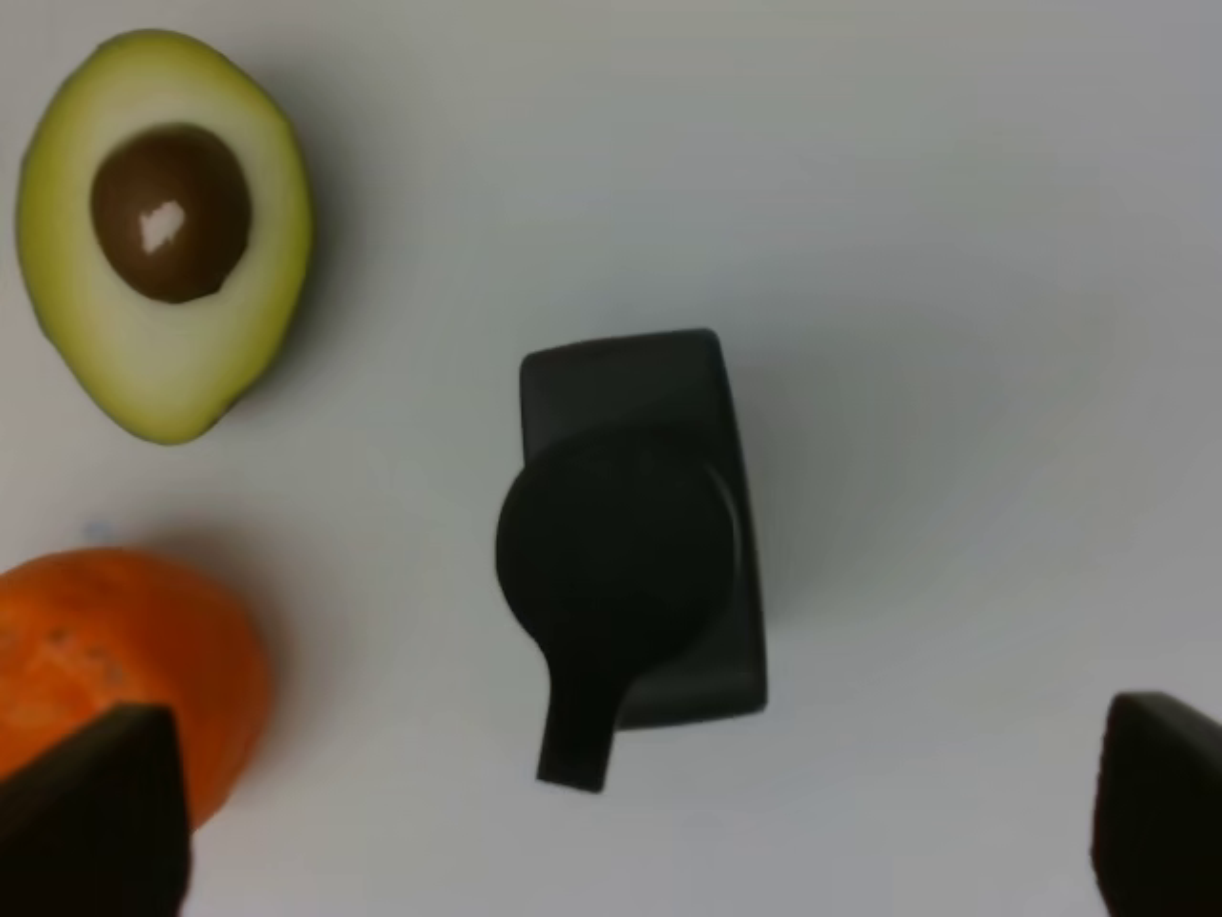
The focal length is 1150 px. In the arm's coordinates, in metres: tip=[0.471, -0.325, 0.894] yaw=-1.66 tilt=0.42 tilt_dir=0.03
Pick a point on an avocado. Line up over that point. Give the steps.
Avocado: pixel (167, 214)
Going straight down, the gripper lands at: (660, 677)
Gap right in the picture ≈ -0.107 m
Gap up in the picture ≈ 0.091 m
Picture right, in the arm's axes = (cos(yaw), sin(yaw)) = (cos(-1.66), sin(-1.66)) = (-0.089, -0.996)
Picture up, in the arm's axes = (-sin(yaw), cos(yaw)) = (0.996, -0.089)
Move = gap right × picture right + gap up × picture up = -0.107 × (-0.089, -0.996) + 0.091 × (0.996, -0.089) = (0.100, 0.098) m
Goal = tip + move = (0.471, -0.325) + (0.100, 0.098) = (0.571, -0.227) m
Distance to move = √(0.100² + 0.098²) = 0.140 m
Lined up to begin with (within 0.02 m)? 0.140 ≥ 0.02, so no
